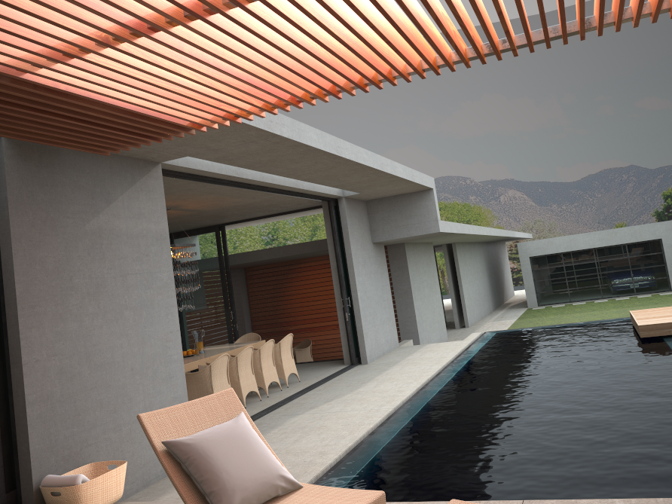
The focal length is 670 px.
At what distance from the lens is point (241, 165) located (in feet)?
27.1

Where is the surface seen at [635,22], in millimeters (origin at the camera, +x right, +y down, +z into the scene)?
(1944, -1490, 4251)

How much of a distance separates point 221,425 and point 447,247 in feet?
67.7

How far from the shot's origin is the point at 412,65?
449 cm

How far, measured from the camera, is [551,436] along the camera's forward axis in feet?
20.8

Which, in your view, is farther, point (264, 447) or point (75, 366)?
point (75, 366)

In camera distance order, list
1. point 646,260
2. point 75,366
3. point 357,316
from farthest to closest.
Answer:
point 646,260 > point 357,316 > point 75,366

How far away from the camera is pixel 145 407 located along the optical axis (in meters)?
6.64

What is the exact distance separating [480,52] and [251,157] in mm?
3957

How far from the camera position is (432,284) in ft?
63.1

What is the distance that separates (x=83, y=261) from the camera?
6075 millimetres

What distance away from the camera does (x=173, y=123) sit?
5100mm

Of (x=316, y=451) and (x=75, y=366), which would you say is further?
(x=316, y=451)

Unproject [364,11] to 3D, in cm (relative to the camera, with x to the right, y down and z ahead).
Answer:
(15, -129, 349)

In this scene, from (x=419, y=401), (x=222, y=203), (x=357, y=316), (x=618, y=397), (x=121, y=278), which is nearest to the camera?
(x=121, y=278)

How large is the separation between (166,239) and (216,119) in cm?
246

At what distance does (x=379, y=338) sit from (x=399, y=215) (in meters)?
2.62

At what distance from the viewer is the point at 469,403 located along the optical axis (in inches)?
324

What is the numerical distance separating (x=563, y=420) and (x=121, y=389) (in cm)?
433

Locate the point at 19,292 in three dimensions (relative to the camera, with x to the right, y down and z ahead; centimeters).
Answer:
(-254, 32, 535)

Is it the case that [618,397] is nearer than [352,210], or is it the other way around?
[618,397]

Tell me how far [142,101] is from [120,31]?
126 cm

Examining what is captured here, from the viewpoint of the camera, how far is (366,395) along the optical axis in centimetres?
967
